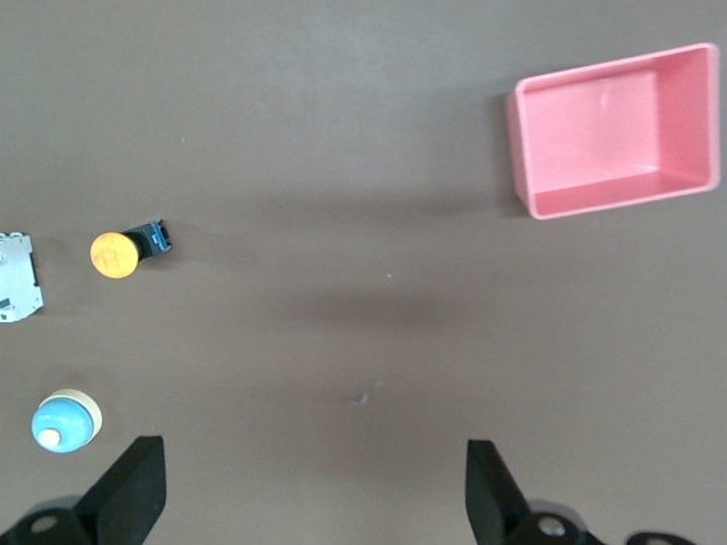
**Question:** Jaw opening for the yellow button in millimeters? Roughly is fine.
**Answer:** 39 millimeters

